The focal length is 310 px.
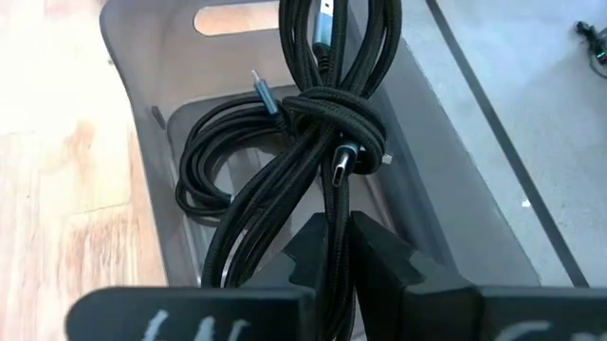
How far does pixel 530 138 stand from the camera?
1486 mm

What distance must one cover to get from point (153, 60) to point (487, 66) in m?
1.85

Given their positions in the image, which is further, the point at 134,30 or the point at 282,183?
the point at 134,30

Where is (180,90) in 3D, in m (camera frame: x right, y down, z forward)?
(-0.086, -0.057, 0.210)

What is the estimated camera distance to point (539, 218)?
51.59 inches

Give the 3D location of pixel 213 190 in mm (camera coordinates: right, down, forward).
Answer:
(-51, 10, 169)

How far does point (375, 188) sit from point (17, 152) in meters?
0.22

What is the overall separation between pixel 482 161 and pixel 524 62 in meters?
0.79

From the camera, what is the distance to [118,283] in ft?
0.52

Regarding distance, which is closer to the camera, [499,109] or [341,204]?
[341,204]

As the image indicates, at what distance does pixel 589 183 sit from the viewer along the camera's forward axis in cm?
144.5

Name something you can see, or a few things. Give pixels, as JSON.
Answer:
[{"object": "black bundled USB-C cable", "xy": [326, 113]}]

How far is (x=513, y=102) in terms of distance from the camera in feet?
5.12

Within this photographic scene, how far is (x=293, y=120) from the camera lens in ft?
0.35

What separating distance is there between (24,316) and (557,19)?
2703mm

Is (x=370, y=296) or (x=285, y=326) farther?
(x=370, y=296)

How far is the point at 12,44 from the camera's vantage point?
20.0 centimetres

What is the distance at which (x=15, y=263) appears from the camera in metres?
0.15
